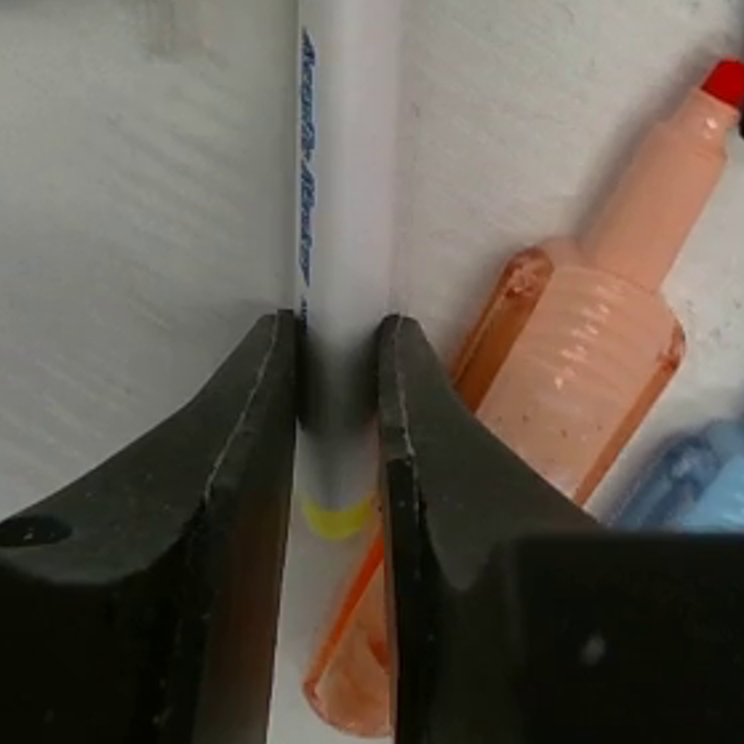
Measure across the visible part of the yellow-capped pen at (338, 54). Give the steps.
True size ≈ 1.3 cm
Edges: (297, 54), (399, 56)
Size in the image = √((399 - 297)² + (56 - 54)²) = 102 px
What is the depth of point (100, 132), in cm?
14.2
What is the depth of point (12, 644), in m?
0.04
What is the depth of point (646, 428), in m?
0.15
